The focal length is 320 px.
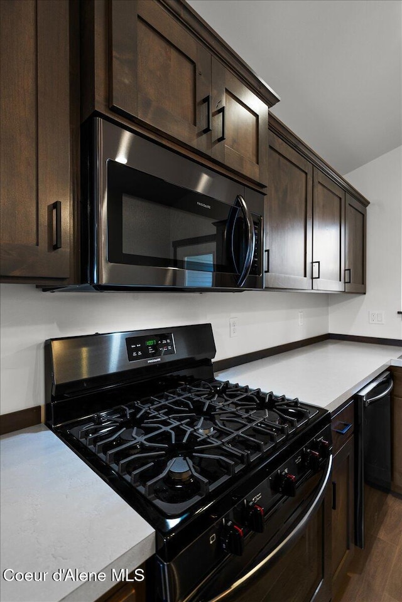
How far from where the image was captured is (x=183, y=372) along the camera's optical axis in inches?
54.2

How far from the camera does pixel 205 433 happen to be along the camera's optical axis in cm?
94

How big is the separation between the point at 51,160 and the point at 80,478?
0.75m

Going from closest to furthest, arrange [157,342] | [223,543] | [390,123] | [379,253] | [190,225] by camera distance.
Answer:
[223,543] → [190,225] → [157,342] → [390,123] → [379,253]

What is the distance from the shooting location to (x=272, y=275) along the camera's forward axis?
4.91ft

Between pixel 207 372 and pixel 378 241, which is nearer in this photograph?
pixel 207 372

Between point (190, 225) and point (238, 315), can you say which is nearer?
point (190, 225)

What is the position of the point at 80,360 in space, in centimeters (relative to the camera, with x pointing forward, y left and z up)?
(106, 40, -20)

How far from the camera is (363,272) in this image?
8.89ft

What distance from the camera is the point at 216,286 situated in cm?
111

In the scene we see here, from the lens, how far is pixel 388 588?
1463 millimetres

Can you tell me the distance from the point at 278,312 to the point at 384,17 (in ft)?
5.23

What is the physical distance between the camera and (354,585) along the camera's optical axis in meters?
1.48

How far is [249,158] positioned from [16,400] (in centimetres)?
118

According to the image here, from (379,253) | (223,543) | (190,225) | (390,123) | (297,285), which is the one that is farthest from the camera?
(379,253)

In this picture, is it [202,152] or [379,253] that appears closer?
[202,152]

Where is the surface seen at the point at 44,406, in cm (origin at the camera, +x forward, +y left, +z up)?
(104, 51, -34)

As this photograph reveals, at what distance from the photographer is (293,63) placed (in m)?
1.60

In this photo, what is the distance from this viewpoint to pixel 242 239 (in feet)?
3.78

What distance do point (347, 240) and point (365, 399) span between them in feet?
4.24

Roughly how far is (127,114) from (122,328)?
0.74 metres

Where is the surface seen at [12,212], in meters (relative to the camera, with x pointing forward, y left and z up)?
(0.70, 0.41, 0.19)

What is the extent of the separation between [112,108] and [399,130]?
2366mm
